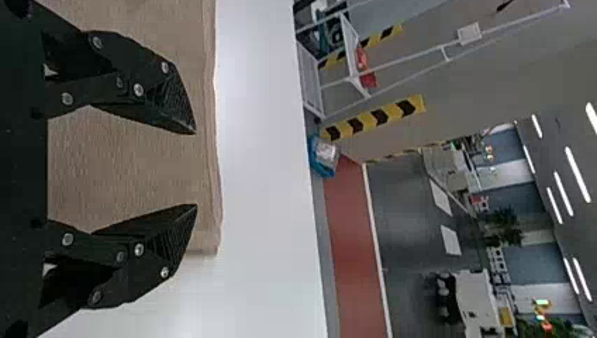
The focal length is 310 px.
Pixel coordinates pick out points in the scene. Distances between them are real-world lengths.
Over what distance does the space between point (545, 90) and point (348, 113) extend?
4.209ft

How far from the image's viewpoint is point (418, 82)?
80.46 inches

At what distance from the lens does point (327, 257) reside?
6.863 ft

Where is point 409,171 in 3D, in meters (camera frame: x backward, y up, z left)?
(-5.021, -0.056, -1.741)

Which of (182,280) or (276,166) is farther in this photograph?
(276,166)

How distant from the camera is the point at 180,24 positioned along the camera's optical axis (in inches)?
11.43

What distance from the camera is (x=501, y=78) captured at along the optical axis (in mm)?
1799

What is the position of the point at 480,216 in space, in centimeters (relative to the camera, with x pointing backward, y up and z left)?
(-1294.8, -206.8, -757.5)

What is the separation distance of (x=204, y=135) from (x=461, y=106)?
85.48 inches

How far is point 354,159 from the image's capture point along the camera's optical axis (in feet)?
9.374

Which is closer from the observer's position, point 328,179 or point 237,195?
point 237,195

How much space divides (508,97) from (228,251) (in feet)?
7.562

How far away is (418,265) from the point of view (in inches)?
158.75

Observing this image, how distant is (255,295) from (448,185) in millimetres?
8187

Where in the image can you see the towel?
(133, 162)

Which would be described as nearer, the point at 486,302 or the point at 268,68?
the point at 268,68

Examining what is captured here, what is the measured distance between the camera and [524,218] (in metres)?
12.151

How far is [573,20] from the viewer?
1627mm
